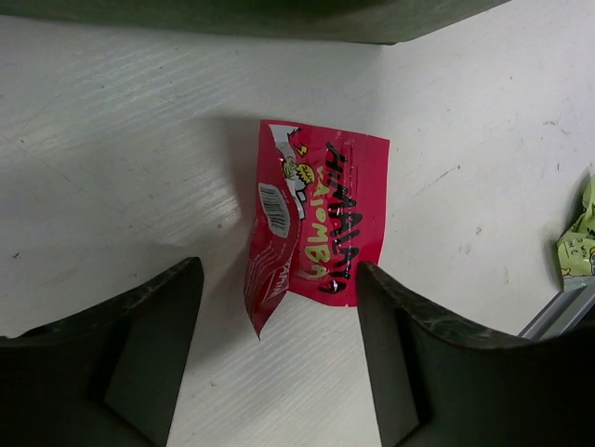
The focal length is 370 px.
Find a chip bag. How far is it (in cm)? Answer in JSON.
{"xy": [321, 177], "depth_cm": 17.2}
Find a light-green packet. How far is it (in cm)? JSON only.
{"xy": [577, 242], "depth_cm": 27.2}
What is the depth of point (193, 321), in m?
0.14
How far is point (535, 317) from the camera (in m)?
0.29
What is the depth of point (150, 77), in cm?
13.3
